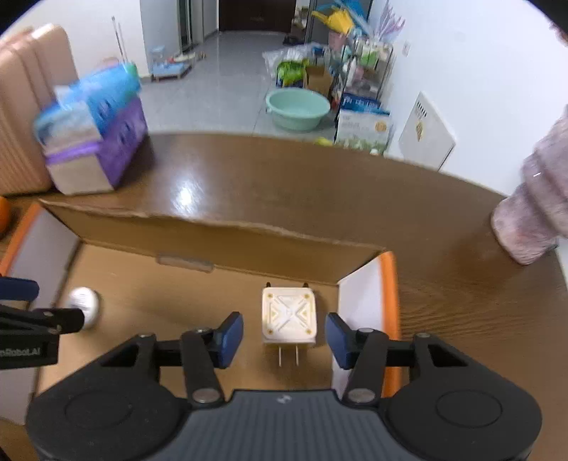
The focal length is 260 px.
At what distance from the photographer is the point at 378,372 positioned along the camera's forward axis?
67 millimetres

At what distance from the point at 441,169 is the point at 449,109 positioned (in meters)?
0.25

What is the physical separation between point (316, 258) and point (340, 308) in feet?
0.17

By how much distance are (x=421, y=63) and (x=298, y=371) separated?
1.38 meters

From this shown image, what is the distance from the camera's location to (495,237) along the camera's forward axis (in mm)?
296

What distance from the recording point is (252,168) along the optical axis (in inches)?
11.86

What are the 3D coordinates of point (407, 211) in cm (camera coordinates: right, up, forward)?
(14.7, 5.3, 29.4)

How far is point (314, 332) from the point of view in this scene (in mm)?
177

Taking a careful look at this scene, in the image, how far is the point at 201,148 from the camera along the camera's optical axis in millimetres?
314

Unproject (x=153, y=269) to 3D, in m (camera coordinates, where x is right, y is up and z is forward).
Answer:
(-0.122, -0.013, 0.222)

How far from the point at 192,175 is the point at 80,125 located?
15.3 centimetres

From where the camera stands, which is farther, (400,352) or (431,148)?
(431,148)

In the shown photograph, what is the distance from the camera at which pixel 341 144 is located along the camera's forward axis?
1372 mm

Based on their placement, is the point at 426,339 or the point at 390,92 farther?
the point at 390,92

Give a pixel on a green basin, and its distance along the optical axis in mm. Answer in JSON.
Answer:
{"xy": [298, 108], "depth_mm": 1580}

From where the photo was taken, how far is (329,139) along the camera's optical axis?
1554mm

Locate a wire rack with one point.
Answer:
(365, 60)

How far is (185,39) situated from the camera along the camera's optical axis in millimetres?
2288

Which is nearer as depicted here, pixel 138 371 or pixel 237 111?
pixel 138 371
